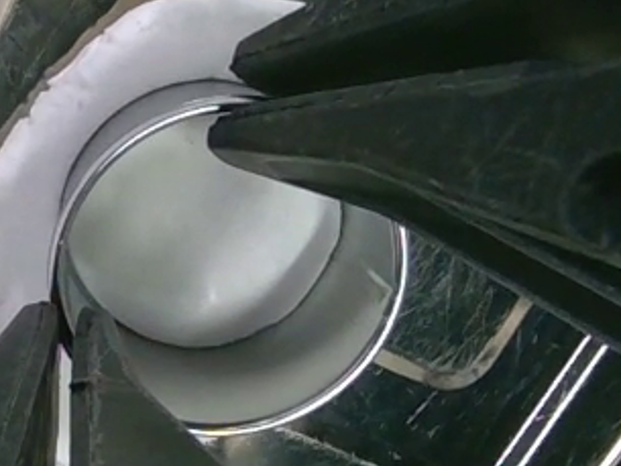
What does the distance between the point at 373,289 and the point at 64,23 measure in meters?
0.077

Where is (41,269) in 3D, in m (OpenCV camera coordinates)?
(-0.048, 0.007, 0.154)

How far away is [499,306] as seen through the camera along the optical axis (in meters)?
0.209

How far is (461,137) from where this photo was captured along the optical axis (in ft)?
0.314

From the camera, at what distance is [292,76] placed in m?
0.134

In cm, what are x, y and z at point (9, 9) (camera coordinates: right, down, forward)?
(-5.4, -4.1, 15.3)

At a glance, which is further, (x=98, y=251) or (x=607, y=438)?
(x=607, y=438)

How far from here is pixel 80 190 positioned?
151mm

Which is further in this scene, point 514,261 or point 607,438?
point 607,438

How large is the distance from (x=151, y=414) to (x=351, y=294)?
0.088 metres

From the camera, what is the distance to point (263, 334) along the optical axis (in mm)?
179

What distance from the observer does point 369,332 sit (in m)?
0.175

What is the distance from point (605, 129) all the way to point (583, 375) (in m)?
0.152

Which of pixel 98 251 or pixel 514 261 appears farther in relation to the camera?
pixel 98 251

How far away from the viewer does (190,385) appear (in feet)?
0.560

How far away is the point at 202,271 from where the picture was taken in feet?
0.566

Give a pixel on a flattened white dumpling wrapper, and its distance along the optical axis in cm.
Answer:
[19, 210], 15.1 cm

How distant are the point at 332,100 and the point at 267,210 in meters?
0.060

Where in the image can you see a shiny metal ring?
(253, 393)
